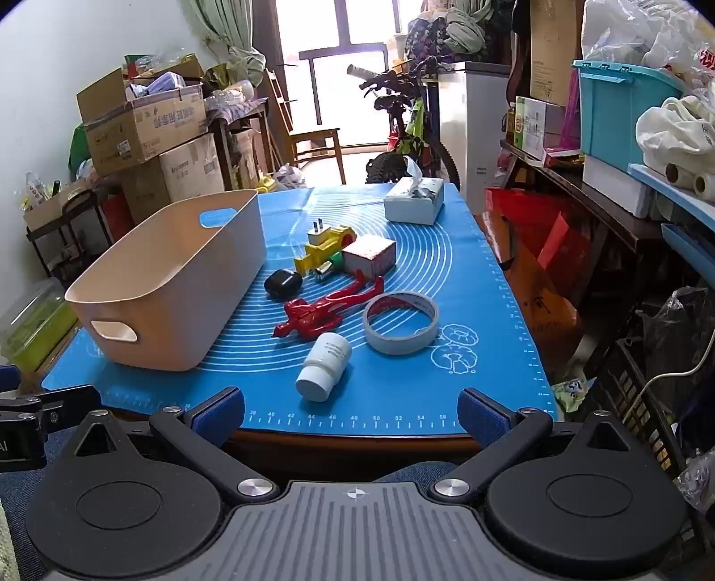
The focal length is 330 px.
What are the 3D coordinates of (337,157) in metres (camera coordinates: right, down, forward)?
(-0.138, -1.060, 2.069)

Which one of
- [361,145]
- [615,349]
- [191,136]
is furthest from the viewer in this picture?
[361,145]

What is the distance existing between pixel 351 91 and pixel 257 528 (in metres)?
3.549

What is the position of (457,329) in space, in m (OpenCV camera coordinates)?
(0.114, 0.016, 0.371)

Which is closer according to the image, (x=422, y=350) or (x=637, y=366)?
(x=422, y=350)

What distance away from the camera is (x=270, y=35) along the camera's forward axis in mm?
1762

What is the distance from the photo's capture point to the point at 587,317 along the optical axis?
77.1 cm

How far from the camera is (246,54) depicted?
4.953 ft

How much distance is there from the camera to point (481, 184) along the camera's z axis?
1548 millimetres

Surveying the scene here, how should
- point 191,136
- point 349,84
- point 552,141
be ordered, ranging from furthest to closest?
1. point 349,84
2. point 191,136
3. point 552,141

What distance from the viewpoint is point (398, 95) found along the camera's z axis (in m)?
0.927

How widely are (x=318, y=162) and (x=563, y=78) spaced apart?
7.356ft

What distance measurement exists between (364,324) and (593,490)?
1.047ft

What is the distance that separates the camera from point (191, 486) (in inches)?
2.08

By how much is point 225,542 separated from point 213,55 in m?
2.479

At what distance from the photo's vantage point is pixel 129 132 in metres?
0.797

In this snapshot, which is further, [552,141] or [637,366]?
[552,141]

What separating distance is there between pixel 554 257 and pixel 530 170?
564 mm

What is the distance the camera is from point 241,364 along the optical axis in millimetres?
358

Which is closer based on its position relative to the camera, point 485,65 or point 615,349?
point 615,349

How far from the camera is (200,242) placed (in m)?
0.549

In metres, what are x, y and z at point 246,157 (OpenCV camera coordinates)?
(-0.637, -0.903, 1.687)

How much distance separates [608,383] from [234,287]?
74.6cm
